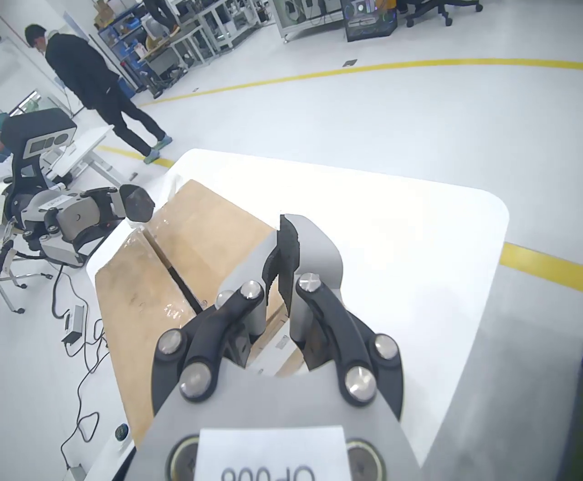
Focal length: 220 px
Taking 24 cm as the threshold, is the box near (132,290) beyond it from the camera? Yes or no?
yes
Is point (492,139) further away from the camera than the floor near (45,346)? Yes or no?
no
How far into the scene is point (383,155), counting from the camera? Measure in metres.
1.262 m
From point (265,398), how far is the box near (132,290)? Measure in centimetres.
32.3 cm
